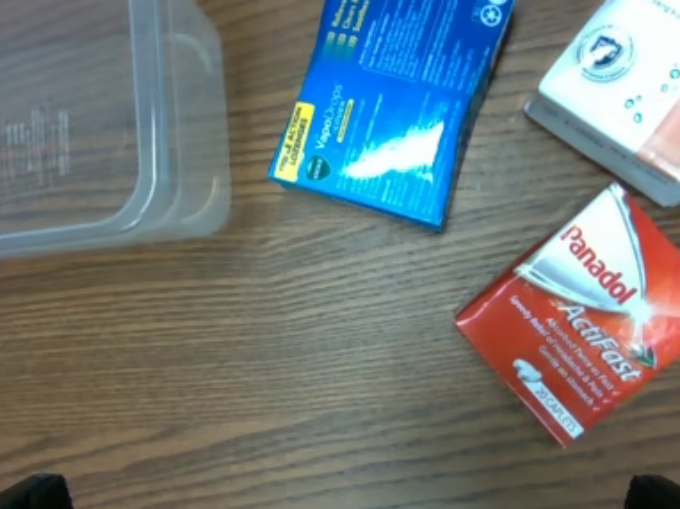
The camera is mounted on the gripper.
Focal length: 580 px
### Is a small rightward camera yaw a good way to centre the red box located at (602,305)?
Yes

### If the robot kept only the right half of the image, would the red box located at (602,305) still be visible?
Yes

